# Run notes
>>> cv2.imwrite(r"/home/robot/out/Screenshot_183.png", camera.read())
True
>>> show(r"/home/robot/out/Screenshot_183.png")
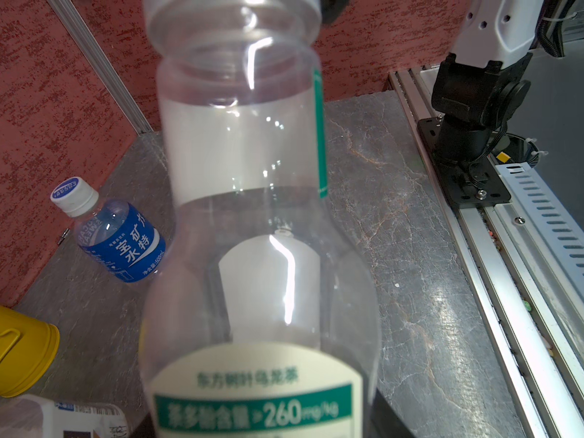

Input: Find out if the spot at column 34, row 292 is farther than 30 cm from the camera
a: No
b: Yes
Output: b
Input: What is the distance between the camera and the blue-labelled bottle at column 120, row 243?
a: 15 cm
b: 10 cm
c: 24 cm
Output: c
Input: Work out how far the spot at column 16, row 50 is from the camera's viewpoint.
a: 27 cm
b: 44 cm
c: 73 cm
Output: b
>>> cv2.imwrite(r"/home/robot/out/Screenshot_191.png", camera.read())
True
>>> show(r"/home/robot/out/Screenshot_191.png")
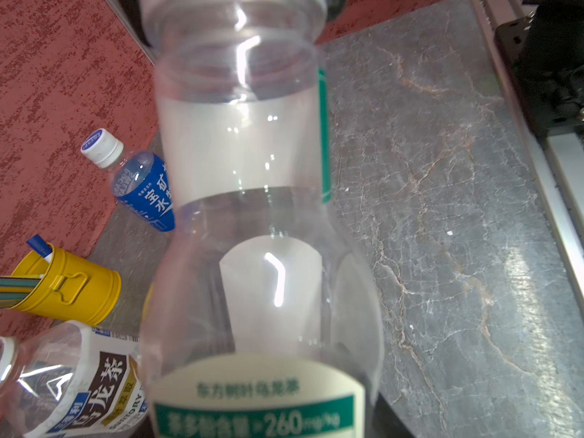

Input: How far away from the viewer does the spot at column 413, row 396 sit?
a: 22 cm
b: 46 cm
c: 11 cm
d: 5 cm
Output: a
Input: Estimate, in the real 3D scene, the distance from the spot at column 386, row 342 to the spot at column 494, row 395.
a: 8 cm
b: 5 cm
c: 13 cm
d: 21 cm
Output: a
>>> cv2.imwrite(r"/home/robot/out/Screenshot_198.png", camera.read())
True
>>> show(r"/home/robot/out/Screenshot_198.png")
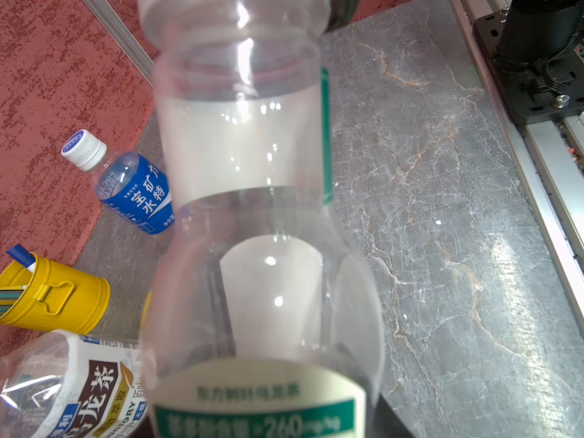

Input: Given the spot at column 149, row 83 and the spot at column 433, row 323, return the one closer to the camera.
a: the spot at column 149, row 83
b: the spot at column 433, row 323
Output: b
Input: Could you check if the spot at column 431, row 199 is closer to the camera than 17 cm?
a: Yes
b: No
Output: b
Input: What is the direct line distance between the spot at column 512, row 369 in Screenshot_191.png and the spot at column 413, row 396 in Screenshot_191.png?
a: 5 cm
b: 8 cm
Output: b
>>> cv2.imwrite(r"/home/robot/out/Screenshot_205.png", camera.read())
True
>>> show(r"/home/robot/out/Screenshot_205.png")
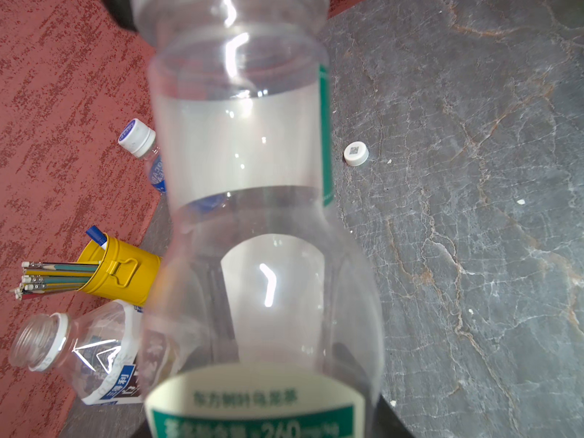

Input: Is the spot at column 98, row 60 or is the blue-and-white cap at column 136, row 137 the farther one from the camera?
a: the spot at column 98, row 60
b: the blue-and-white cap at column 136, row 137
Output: a
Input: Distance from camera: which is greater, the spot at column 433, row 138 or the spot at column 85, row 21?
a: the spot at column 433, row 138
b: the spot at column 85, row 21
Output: b
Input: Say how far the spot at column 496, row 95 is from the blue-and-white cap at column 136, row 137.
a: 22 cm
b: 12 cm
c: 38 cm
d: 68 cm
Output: c
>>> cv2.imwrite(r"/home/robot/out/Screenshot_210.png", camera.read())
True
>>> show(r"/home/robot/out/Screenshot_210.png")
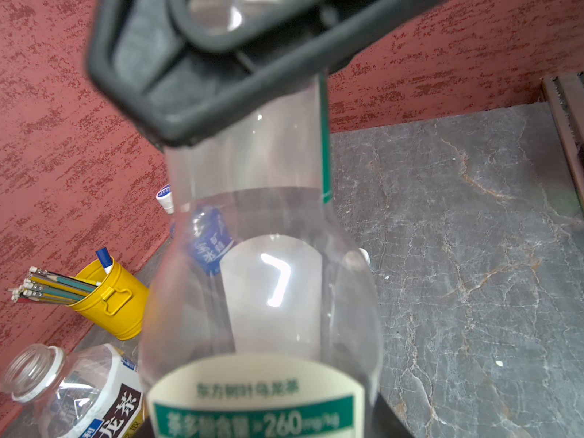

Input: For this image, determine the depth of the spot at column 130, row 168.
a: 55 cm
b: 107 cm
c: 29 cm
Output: a
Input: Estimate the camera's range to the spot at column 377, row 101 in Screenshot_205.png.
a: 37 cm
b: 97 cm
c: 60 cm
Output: a
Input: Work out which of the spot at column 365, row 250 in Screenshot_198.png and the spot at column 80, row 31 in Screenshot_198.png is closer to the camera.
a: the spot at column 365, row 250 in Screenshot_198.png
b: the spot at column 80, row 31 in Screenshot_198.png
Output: a
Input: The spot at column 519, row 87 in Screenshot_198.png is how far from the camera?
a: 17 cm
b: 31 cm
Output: b
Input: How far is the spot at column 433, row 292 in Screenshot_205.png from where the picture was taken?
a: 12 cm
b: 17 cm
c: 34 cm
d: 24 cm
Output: d
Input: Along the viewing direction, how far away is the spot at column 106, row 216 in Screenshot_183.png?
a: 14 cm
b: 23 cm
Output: b
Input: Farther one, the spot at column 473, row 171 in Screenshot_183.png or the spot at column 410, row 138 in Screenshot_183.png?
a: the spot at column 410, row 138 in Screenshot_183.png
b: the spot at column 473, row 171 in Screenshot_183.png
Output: a
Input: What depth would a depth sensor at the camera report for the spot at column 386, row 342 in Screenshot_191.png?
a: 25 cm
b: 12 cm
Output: a
